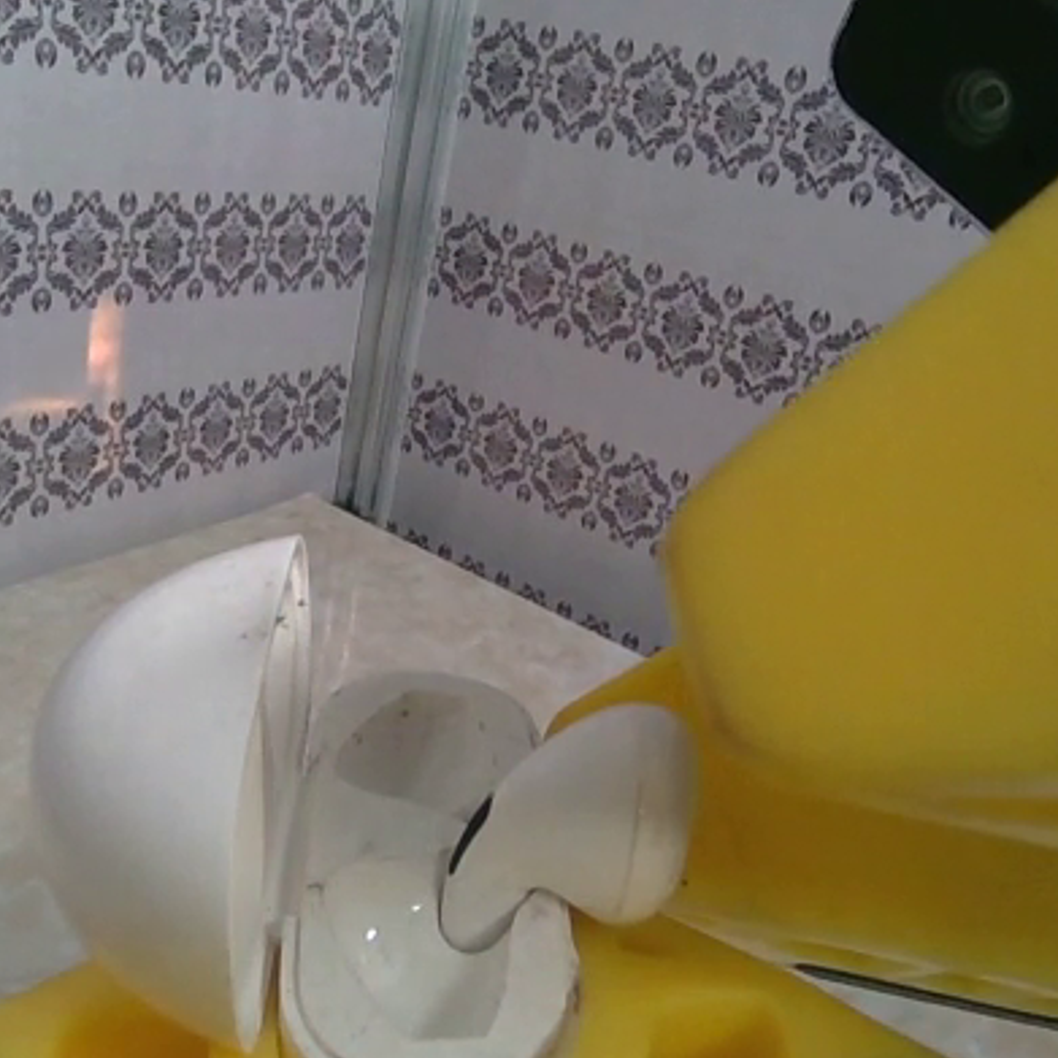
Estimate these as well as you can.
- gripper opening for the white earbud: 0.6 inches
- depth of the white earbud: 2.9 inches
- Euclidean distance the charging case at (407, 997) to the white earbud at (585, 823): 0.6 inches
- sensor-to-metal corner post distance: 32.4 inches
